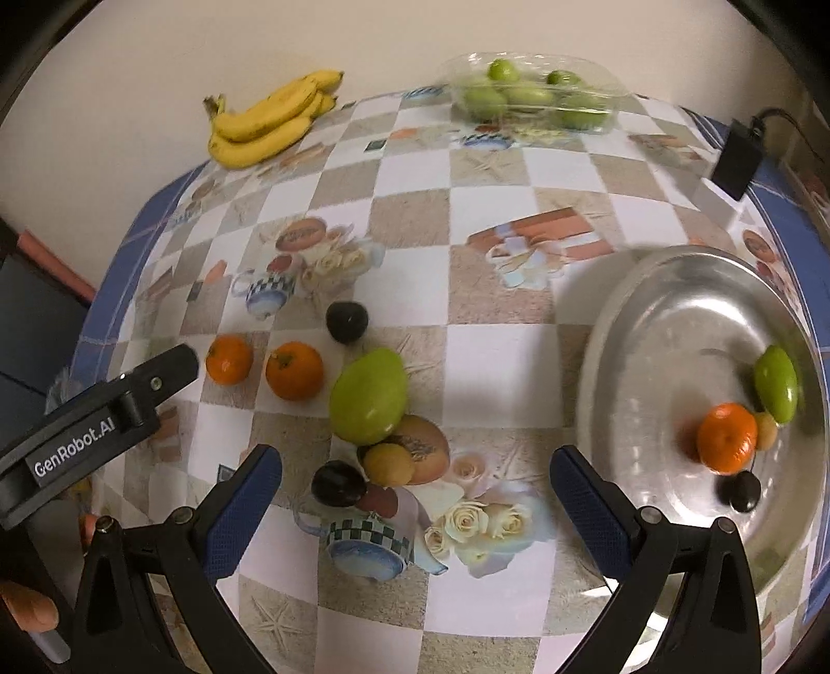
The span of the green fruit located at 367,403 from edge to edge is 4 cm.
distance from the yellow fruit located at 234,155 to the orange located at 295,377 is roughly 37 cm
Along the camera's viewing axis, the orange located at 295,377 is 17 cm out.
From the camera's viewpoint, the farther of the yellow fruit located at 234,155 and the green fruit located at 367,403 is the yellow fruit.
